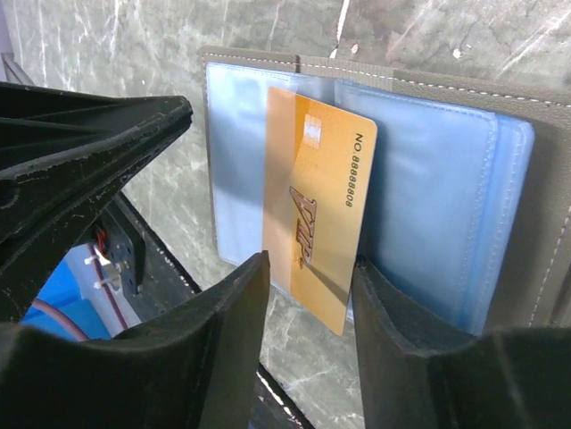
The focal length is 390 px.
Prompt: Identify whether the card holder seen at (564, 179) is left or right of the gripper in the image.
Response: Right

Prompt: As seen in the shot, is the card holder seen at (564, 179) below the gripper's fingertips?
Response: No

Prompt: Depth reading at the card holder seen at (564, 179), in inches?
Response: Approximately 3.8 inches

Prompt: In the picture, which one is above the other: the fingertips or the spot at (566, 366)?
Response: The fingertips

